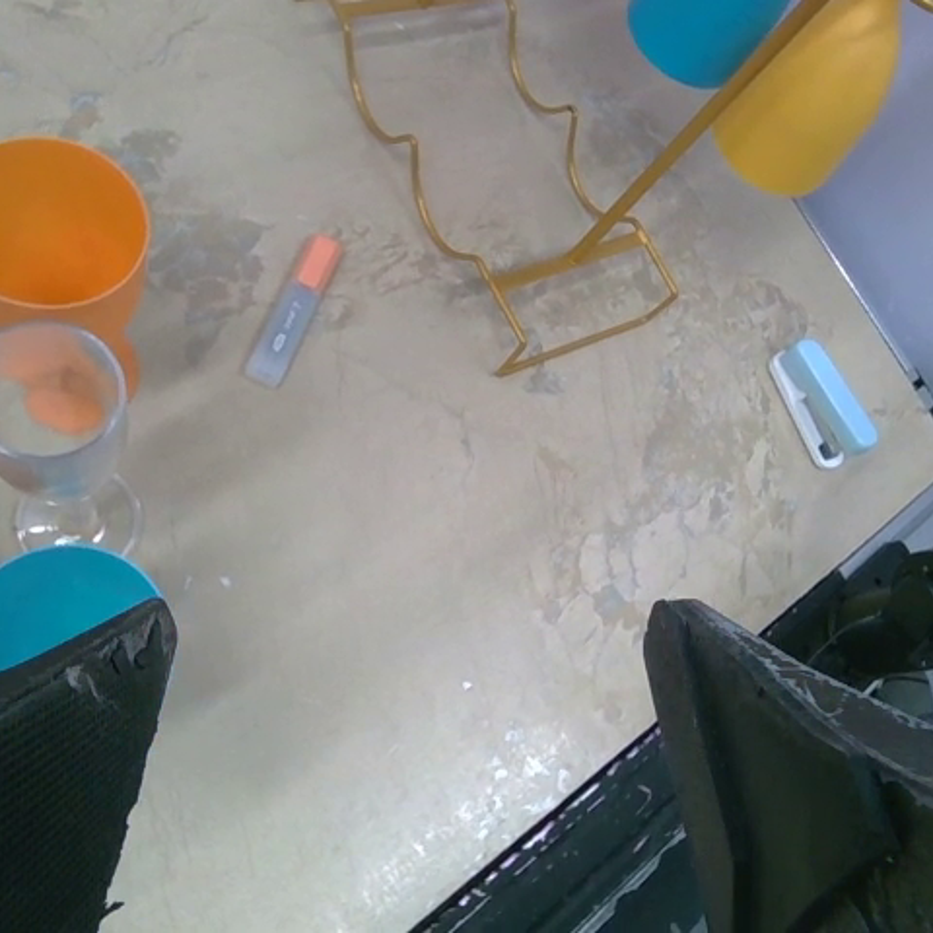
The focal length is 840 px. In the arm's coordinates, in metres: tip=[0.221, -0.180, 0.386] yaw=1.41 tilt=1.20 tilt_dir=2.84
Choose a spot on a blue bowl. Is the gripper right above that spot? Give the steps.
Blue bowl: at (61, 587)
Where the gripper would land: (225, 725)
Error right in the picture ~ -0.083 m
Error up in the picture ~ 0.042 m
Picture right, in the arm's axes = (cos(yaw), sin(yaw)) = (cos(1.41), sin(1.41)) = (0.160, 0.987)
Picture up, in the arm's axes = (-sin(yaw), cos(yaw)) = (-0.987, 0.160)
Move = error right * picture right + error up * picture up = -0.083 * (0.160, 0.987) + 0.042 * (-0.987, 0.160) = (-0.055, -0.075) m
Target = tip + move = (0.221, -0.180) + (-0.055, -0.075) = (0.166, -0.255) m
Length of the move = sqrt((-0.055)**2 + (-0.075)**2) = 0.093 m
Lined up (within 0.02 m)? 0.093 >= 0.02, so no
